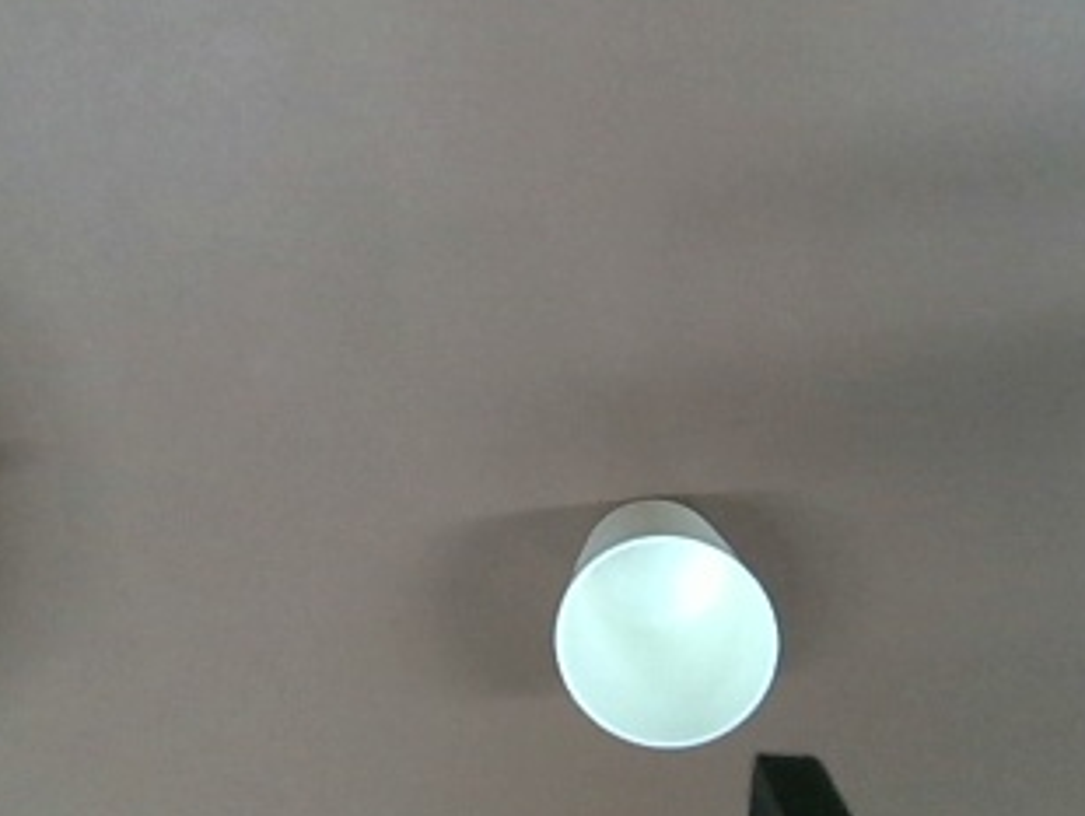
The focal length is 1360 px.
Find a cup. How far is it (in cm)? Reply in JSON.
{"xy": [670, 639], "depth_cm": 46.1}
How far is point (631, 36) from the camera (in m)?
0.525
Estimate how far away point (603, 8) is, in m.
0.524
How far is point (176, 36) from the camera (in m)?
0.535
